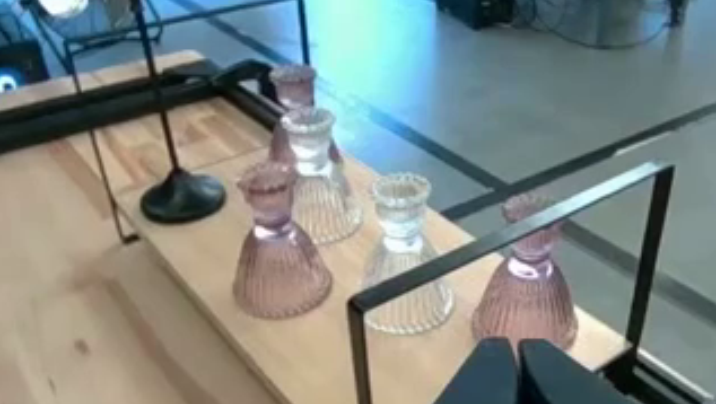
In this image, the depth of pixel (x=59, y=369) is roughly 53.6 centimeters.
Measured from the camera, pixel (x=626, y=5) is 400.8 centimeters away.
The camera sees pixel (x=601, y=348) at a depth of 44.6 centimeters.
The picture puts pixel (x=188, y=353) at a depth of 53.8 centimeters.
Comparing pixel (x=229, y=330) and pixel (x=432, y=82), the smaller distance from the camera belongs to pixel (x=229, y=330).
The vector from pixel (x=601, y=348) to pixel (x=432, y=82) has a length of 302.1 centimeters.
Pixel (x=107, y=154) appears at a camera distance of 82.2 centimeters.
